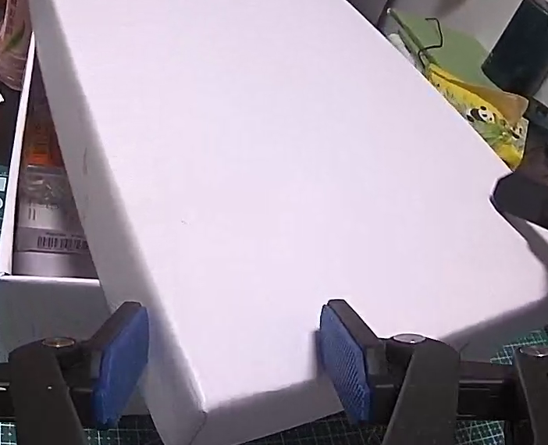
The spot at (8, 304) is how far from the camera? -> Around 0.200 m.
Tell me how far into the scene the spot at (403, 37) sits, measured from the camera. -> Around 1.331 m.
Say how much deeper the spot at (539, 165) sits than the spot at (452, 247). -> Around 1.055 m.
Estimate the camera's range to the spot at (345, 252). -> Around 0.185 m.
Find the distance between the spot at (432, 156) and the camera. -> Around 0.246 m.
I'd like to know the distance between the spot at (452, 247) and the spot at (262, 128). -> Around 0.083 m.
